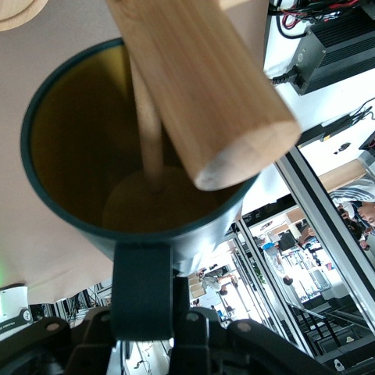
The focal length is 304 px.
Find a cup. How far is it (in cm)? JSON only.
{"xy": [109, 149], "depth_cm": 14.9}
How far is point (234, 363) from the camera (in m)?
0.11
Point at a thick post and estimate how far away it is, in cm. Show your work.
Location: (212, 87)
Edge pixels: (154, 100), (251, 53)
Span in the image = sqrt((251 - 154)**2 + (100 - 53)**2) = 108 px
Real span ~ 2.2 cm
Depth = focal length * real span / span in the image = 304 * 2.2 / 108 = 6.2 cm
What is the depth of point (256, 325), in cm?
11.1
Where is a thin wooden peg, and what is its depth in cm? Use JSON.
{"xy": [147, 126], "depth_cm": 10.8}
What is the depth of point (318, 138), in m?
0.97
